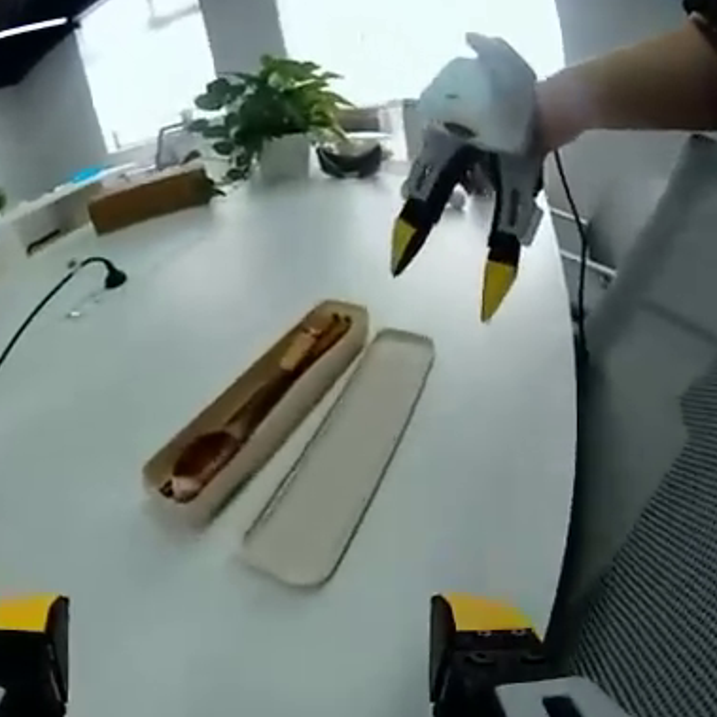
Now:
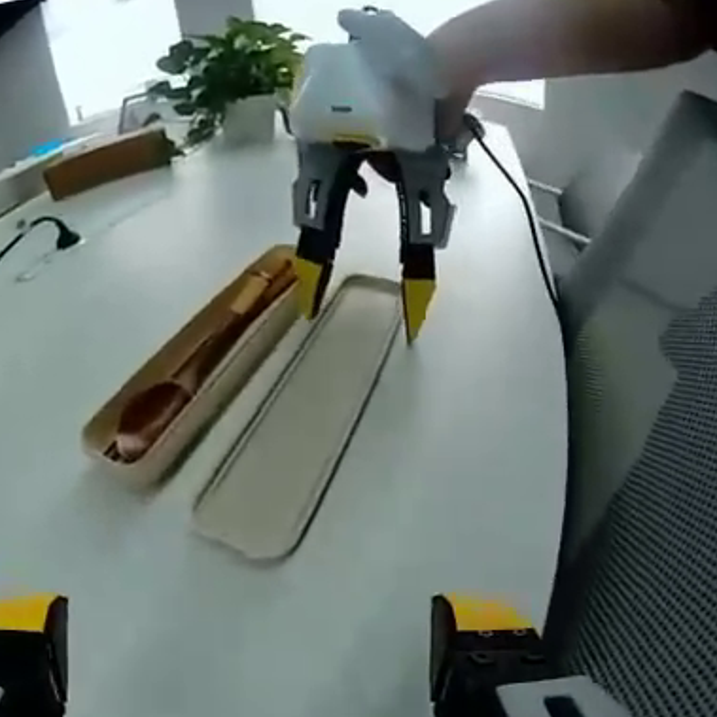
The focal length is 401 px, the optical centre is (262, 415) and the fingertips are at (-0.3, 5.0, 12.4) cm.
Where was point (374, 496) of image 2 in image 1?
[402, 530]
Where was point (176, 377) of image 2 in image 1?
[229, 426]
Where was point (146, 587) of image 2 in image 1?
[196, 610]
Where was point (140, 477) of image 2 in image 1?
[194, 514]
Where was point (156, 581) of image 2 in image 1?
[205, 605]
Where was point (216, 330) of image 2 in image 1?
[266, 382]
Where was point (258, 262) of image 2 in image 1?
[307, 318]
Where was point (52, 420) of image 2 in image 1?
[107, 457]
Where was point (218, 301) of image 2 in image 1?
[269, 356]
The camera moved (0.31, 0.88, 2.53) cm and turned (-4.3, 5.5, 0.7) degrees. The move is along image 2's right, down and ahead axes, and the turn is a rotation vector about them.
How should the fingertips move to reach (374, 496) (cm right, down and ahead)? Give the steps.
In image 1: (402, 530)
Lens distortion: too large to triangulate
Depth ~ 18.8 cm
Right of the camera ~ 5.5 cm
Down from the camera ~ 4.0 cm
From the fingertips = (right, down, depth) - fingertips = (5.5, 4.0, 18.8) - (-0.3, 5.0, 12.4) = (5.8, -1.0, 6.4) cm
Between the fingers? no
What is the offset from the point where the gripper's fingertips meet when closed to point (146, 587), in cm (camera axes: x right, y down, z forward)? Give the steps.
In image 1: (196, 610)
Lens distortion: too large to triangulate
Depth ~ 16.9 cm
Right of the camera ~ -5.4 cm
Down from the camera ~ 8.0 cm
From the fingertips = (right, down, depth) - fingertips = (-5.4, 8.0, 16.9) - (-0.3, 5.0, 12.4) = (-5.1, 3.0, 4.5) cm
Between the fingers? no
